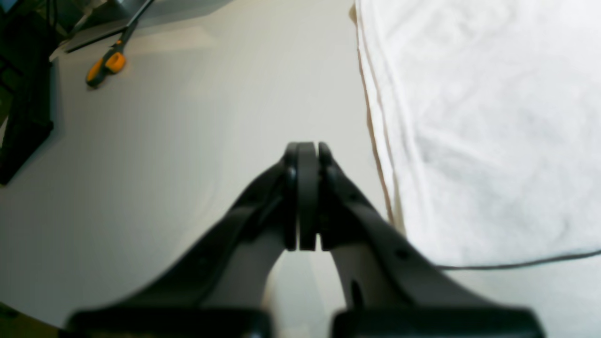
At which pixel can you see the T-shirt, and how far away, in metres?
[469,117], 0.201 metres

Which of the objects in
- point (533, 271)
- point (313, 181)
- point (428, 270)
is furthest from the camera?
point (533, 271)

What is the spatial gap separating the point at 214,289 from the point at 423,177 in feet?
0.576

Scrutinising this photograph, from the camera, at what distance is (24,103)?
45.5cm

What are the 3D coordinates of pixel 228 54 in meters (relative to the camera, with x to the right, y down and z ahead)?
(-0.105, -0.160, 0.347)

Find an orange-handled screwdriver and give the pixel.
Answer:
[105, 66]

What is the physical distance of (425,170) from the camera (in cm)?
19.3

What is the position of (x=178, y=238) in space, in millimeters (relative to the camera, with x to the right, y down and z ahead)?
(-117, 61, 234)

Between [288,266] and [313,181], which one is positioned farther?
[288,266]

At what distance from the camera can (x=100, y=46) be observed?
530 millimetres

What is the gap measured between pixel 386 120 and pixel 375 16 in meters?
0.147

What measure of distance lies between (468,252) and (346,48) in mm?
227

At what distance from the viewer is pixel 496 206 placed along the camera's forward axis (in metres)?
0.167

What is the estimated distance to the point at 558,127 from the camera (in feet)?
0.572

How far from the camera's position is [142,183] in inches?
11.29

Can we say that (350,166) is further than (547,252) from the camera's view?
Yes

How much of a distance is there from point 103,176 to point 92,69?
26.4 centimetres

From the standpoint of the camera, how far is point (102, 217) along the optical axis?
285 millimetres

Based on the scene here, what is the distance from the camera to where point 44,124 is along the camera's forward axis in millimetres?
407
